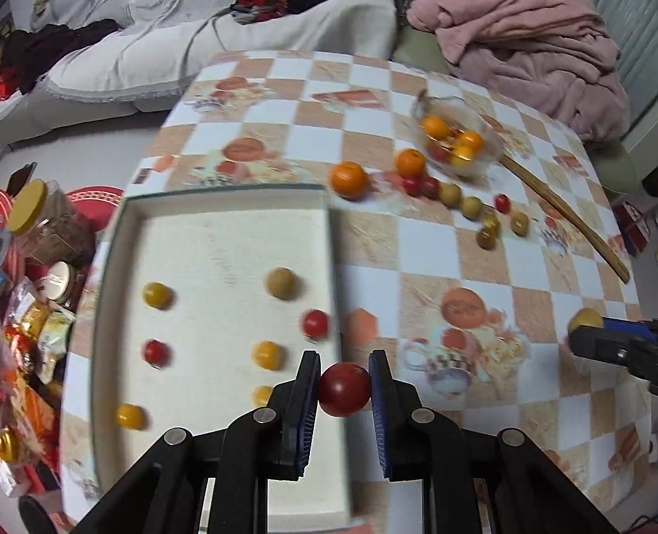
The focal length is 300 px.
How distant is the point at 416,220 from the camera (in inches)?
11.78

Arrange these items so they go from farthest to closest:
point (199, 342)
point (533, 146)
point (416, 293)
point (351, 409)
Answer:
point (533, 146) → point (416, 293) → point (199, 342) → point (351, 409)

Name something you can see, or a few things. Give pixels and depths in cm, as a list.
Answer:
- red cherry tomato (345, 389): 10.4 cm
- white tray (227, 243): 26.6 cm

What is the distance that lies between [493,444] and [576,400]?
12.07 inches

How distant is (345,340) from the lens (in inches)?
9.51

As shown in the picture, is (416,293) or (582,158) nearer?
(416,293)

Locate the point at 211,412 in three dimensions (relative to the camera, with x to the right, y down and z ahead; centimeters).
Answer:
(-9.6, 11.5, 20.2)

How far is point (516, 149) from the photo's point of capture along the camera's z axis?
38.2cm

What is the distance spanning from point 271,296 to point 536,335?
0.275 m

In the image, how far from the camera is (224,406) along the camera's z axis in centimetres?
20.5

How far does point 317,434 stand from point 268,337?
88 mm

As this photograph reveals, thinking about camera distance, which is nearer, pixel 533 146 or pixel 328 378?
pixel 328 378

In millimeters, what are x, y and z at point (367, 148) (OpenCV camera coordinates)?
(46, -146, 339)

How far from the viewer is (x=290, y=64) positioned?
0.409 metres

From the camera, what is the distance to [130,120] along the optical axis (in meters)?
1.114

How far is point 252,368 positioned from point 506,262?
0.925 feet

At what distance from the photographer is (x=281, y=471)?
6.3 centimetres

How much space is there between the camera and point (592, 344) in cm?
11.3
